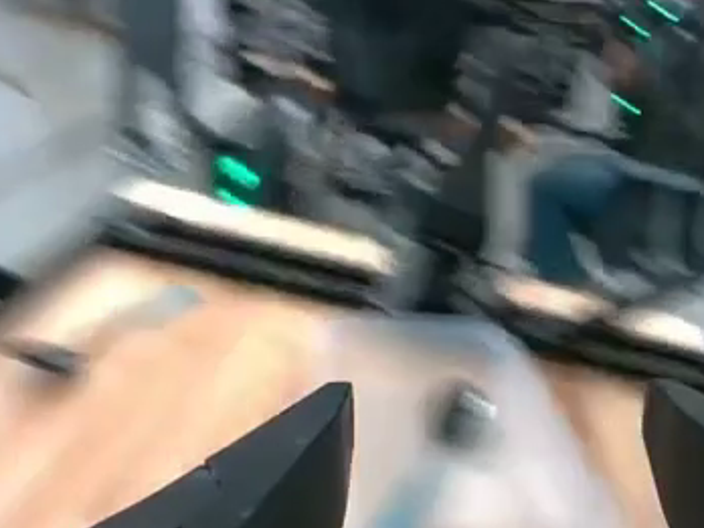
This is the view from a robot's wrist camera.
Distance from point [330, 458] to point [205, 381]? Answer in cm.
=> 50.9 cm.
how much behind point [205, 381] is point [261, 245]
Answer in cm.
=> 21.0 cm.
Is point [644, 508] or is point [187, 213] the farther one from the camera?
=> Point [187, 213].
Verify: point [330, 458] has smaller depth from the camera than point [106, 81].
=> Yes.
